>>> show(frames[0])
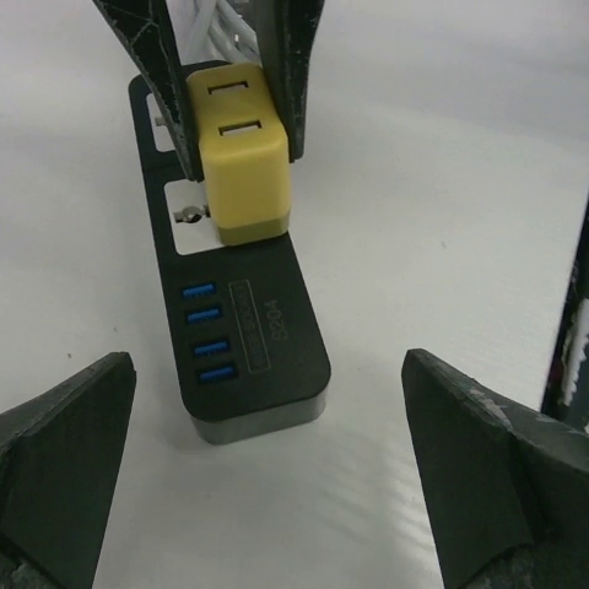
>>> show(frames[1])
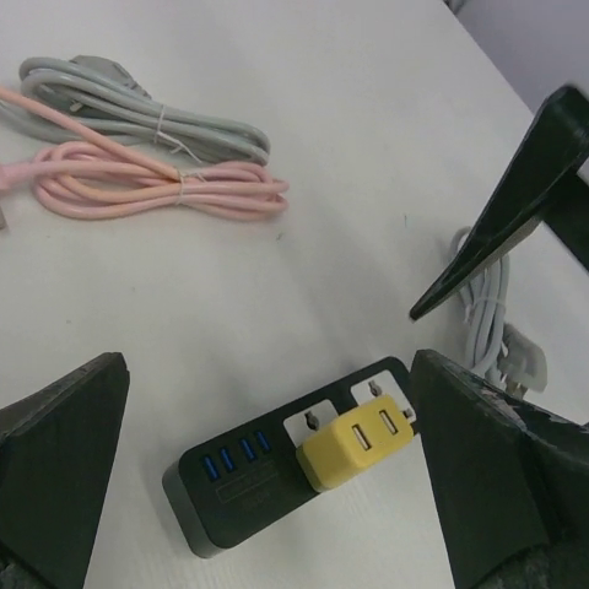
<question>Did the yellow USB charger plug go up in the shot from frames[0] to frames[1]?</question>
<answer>no</answer>
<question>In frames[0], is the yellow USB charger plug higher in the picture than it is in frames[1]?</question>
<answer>yes</answer>
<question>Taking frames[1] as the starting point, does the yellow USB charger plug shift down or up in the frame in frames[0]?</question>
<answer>up</answer>
